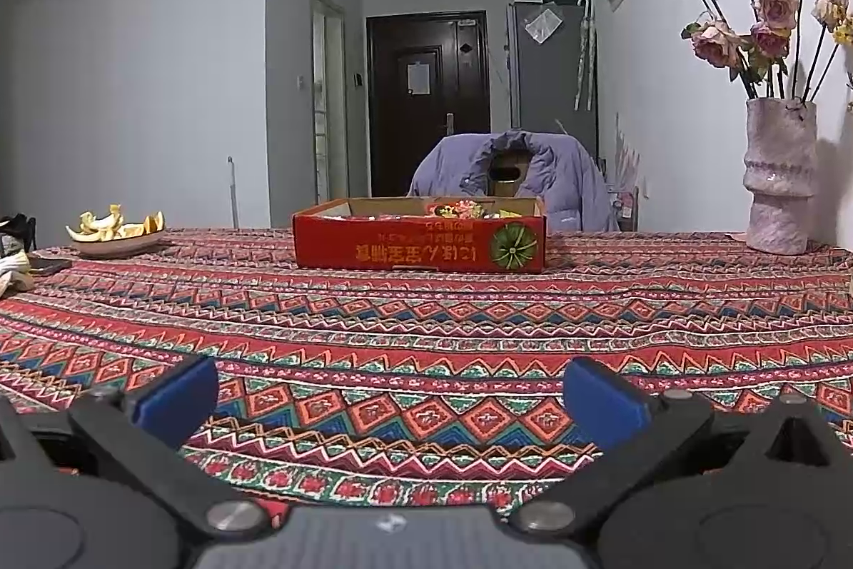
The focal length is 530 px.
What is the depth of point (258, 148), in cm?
314.8
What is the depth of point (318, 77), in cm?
411.7
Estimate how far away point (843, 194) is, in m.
0.625
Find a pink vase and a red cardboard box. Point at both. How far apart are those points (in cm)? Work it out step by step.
Pink vase: pixel (781, 127), depth: about 62.7 cm
Red cardboard box: pixel (341, 233), depth: about 68.8 cm
Difference in the image plane: about 66.6 cm
Depth difference = 68.8 - 62.7 = 6.1 cm
Total distance = sqrt(difference in the image plane^2 + depth difference^2) = sqrt(66.6^2 + 6.1^2) = 66.9 cm
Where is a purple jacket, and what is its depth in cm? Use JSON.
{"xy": [563, 175], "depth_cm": 144.9}
